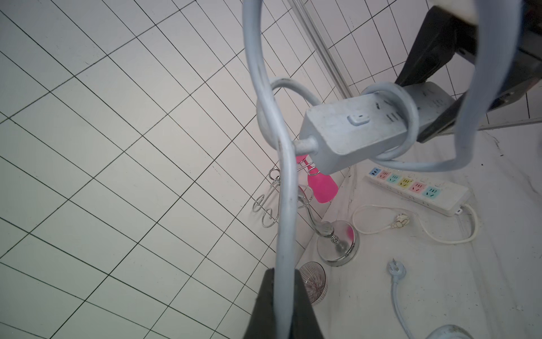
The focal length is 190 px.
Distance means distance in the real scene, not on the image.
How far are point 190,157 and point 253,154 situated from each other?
0.625 ft

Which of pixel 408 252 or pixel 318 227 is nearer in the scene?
pixel 408 252

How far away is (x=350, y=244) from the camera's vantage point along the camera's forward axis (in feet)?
1.899

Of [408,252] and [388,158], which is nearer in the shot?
[388,158]

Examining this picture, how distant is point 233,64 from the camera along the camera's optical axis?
1.896 feet

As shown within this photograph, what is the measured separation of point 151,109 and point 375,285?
0.691 meters

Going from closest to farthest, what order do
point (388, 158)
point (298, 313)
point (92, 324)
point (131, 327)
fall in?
1. point (298, 313)
2. point (388, 158)
3. point (92, 324)
4. point (131, 327)

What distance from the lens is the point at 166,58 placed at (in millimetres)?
483

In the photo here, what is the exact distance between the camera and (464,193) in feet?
1.521

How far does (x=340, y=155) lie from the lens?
5.04 inches

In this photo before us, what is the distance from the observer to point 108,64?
42.2cm

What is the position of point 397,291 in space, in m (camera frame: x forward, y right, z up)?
(0.446, 0.273, -0.266)

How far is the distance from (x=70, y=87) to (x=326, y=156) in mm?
548

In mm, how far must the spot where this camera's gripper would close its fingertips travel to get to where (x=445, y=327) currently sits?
471

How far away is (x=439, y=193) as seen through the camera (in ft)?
1.627

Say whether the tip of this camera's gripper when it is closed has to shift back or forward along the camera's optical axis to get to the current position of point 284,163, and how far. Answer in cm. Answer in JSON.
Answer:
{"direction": "back", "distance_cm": 2.1}

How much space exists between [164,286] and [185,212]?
0.178 m

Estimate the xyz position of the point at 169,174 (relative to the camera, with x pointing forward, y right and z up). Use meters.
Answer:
(0.489, -0.285, -0.010)

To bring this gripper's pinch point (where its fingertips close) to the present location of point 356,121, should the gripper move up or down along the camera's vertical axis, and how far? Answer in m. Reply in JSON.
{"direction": "up", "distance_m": 0.084}

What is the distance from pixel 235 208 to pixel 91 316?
370 mm

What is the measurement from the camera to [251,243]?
0.615 m

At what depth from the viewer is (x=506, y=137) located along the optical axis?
1.683 ft

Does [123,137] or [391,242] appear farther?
[391,242]

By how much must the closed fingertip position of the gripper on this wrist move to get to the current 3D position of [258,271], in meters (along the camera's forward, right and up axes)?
(0.534, -0.074, -0.264)

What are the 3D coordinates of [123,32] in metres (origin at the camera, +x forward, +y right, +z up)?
(0.436, -0.360, 0.296)

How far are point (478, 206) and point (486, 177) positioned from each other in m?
0.088

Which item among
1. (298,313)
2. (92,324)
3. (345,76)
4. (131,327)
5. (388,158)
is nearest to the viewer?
(298,313)
